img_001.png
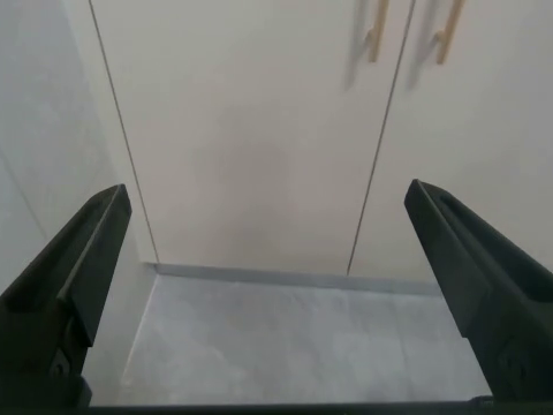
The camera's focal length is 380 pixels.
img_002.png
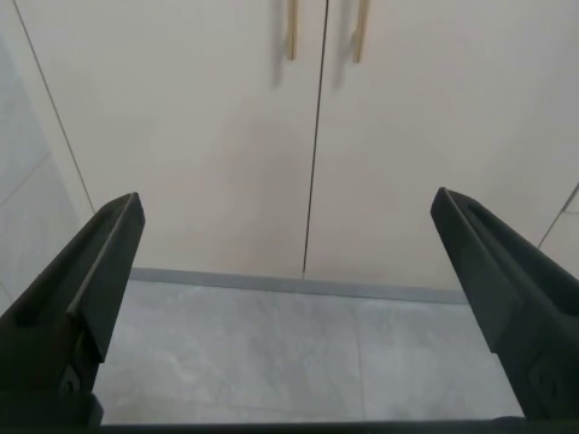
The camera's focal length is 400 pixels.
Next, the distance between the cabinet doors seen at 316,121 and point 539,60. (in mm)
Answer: 281
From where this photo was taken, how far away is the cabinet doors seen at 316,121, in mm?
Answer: 563
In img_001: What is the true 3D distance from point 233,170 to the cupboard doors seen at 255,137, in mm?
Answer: 72
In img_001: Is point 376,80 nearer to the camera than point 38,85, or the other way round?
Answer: point 38,85
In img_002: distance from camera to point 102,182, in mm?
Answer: 645
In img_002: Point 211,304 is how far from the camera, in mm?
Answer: 857
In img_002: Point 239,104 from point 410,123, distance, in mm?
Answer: 241
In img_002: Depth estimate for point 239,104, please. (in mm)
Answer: 547
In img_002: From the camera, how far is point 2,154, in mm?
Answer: 510
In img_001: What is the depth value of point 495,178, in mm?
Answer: 613
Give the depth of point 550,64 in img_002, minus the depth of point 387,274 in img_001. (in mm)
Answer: -277
